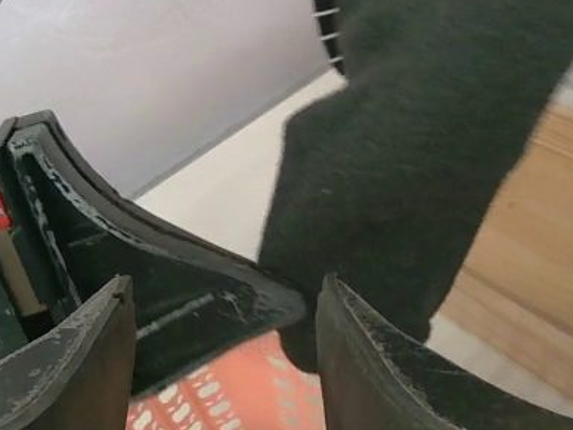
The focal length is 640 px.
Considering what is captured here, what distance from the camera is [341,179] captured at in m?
0.213

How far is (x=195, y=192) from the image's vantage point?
0.706 m

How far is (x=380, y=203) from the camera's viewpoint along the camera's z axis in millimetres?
211

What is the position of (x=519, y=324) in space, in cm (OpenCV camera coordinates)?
(17.0, 8.1, 48.5)

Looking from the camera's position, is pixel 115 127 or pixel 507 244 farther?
pixel 115 127

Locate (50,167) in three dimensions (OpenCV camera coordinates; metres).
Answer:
(-0.070, -0.014, 0.184)

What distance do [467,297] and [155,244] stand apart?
36.5 centimetres

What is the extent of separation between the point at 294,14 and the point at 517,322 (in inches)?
19.83

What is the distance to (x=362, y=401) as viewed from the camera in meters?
0.098

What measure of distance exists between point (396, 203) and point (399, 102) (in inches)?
1.28

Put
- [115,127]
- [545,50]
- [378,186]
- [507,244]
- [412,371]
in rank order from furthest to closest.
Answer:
[115,127] > [507,244] > [378,186] > [545,50] > [412,371]

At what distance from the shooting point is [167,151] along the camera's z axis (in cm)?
80.0

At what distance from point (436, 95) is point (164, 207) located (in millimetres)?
538

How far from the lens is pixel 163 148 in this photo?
0.792 meters

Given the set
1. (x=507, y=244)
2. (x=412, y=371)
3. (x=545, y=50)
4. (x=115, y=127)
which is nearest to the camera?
(x=412, y=371)

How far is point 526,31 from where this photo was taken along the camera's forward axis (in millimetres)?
178

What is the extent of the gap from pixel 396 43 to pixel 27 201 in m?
0.123

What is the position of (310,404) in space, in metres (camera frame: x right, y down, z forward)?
(0.014, 0.118, 0.400)

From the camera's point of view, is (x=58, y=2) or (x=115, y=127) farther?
(x=115, y=127)

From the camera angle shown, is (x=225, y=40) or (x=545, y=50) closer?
(x=545, y=50)

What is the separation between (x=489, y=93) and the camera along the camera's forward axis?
0.187m

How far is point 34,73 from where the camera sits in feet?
2.090
